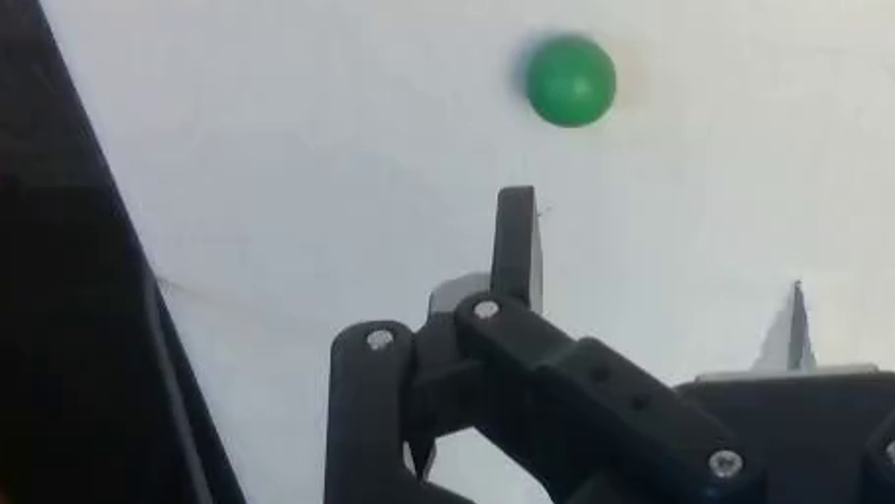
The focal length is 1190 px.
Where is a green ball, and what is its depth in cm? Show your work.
Position in the image: (569, 71)
Edge pixels: (571, 38), (571, 126)
Span in the image = 126 - 38 = 88 px
True span ~ 4.1 cm
Depth = focal length * true span / span in the image = 1190 * 4.1 / 88 = 55.4 cm
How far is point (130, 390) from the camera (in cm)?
145.0
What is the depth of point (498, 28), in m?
0.584
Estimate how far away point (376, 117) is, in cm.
62.3
